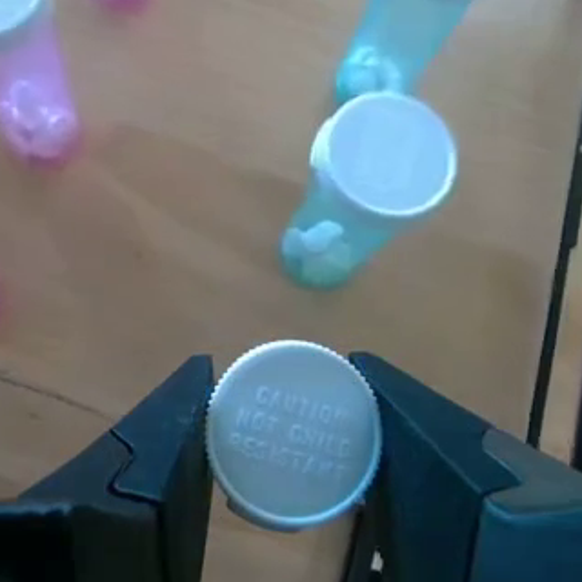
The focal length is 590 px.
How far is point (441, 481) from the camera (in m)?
0.07
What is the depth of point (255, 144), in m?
0.18
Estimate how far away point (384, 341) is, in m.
0.17
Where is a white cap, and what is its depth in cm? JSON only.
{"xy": [295, 422], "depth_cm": 8.6}
